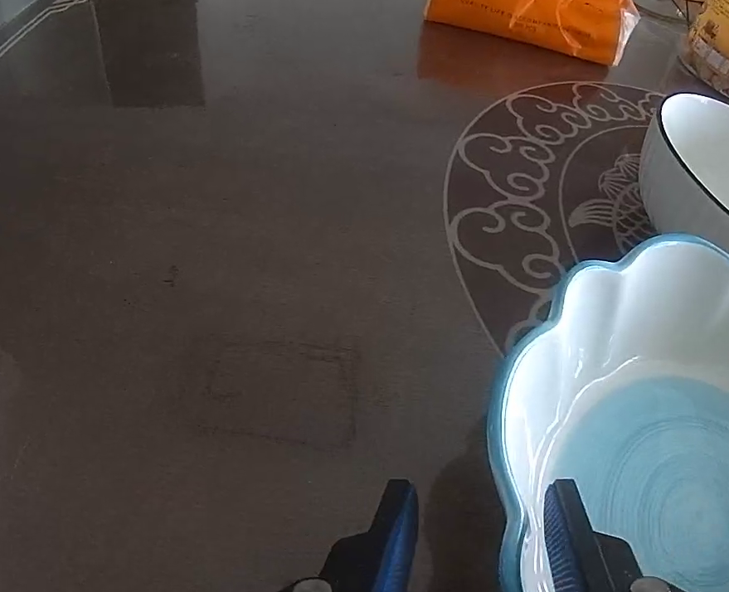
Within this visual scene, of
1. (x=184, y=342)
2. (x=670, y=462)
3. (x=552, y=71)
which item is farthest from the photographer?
(x=552, y=71)

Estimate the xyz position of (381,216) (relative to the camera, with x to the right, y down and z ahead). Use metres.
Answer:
(0.006, -0.033, 0.213)

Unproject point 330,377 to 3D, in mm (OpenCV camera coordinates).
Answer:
(-12, 27, 169)

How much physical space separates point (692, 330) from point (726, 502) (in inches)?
2.57

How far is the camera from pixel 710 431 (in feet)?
0.490

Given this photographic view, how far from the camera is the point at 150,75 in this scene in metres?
0.282

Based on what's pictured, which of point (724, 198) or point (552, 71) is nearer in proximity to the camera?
point (724, 198)

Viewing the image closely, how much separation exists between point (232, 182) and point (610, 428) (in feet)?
0.605

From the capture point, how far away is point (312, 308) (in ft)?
0.607

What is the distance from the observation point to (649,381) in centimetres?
15.9

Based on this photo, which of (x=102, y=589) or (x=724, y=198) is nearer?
(x=102, y=589)

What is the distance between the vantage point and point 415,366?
0.172 metres

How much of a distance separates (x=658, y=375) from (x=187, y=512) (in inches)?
6.56

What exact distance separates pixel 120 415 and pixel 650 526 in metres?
0.180

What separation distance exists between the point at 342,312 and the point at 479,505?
3.24 inches

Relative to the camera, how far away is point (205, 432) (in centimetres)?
15.6

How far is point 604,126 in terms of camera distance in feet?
0.899

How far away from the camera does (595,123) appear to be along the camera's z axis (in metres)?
0.274

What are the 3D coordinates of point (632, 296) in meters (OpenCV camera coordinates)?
(0.084, -0.001, 0.146)

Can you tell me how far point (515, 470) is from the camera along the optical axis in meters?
0.101

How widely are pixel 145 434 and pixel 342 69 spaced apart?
227 mm

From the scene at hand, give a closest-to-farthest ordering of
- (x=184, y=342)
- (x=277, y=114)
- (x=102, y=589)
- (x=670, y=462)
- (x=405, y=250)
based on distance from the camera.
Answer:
(x=102, y=589) → (x=670, y=462) → (x=184, y=342) → (x=405, y=250) → (x=277, y=114)

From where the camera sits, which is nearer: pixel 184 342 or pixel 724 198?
pixel 184 342
